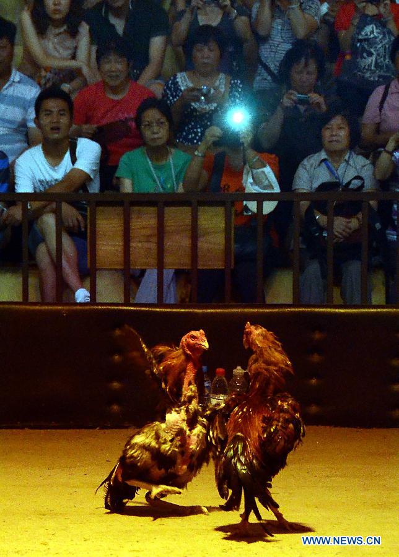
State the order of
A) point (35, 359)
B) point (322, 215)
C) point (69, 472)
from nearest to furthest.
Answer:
point (69, 472)
point (35, 359)
point (322, 215)

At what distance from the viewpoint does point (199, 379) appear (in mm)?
3998

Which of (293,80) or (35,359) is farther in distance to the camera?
(293,80)

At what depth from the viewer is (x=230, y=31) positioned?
834 cm

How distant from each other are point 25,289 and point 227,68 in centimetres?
317

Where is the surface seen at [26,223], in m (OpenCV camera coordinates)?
(-1.19, -0.38, 6.25)

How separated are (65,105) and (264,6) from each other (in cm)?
201

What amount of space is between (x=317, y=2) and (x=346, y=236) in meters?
2.31

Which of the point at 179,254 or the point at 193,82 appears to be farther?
the point at 193,82

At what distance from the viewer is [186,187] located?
26.1 feet

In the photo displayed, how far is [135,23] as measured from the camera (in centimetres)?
831

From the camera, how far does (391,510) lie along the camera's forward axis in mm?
4145

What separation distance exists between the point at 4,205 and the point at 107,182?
95 centimetres

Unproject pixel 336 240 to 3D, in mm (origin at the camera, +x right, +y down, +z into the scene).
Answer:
(1129, -314, 7512)

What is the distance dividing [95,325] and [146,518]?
237cm

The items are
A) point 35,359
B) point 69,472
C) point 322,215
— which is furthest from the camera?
point 322,215

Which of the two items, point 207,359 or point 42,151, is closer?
point 207,359

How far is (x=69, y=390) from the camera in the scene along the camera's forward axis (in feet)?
20.3

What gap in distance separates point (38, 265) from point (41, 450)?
2.25 m

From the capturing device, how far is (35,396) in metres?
6.18

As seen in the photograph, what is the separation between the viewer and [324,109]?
8.27m

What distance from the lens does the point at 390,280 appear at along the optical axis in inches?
281

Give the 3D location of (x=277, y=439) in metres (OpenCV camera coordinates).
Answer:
(0.30, 0.63, 3.54)
